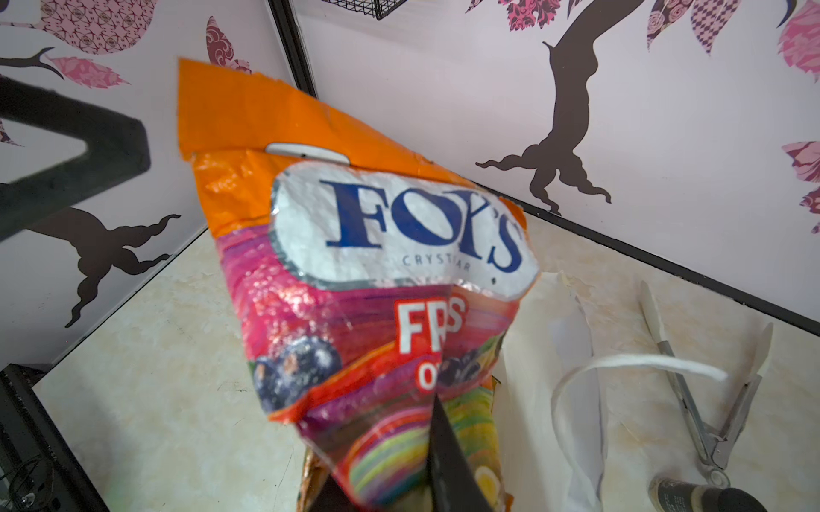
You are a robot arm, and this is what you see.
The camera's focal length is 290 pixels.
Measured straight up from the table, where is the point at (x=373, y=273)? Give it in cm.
40.3cm
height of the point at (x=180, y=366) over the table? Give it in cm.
0.0cm
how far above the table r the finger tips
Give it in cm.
35.5cm
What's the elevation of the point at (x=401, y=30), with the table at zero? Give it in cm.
23.1cm
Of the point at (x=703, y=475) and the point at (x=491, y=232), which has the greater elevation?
the point at (x=491, y=232)
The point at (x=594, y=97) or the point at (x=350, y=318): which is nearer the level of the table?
the point at (x=594, y=97)
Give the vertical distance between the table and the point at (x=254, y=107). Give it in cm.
42.1cm
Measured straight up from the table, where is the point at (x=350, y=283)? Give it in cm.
40.4cm
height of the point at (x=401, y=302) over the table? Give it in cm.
39.8cm
